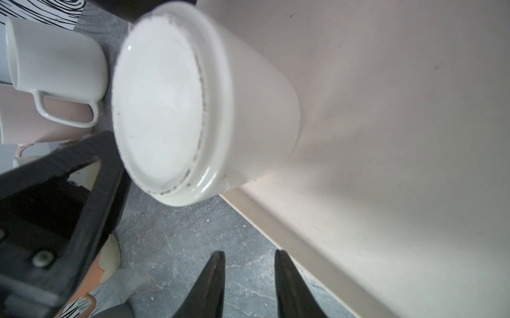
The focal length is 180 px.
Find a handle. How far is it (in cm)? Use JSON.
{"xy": [38, 94], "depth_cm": 23.1}
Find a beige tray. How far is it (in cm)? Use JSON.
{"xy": [383, 204], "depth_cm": 10.1}
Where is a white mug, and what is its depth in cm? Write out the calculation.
Pixel: (57, 60)
Edge pixels: (41, 114), (63, 29)
Span in the image = sqrt((63 - 41)^2 + (114 - 29)^2) = 88 px
Real span: about 11.2 cm
Depth = focal length * real span / span in the image = 180 * 11.2 / 88 = 22.9 cm
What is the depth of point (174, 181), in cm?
7.2
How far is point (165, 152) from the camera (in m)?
0.074
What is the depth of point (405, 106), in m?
0.091
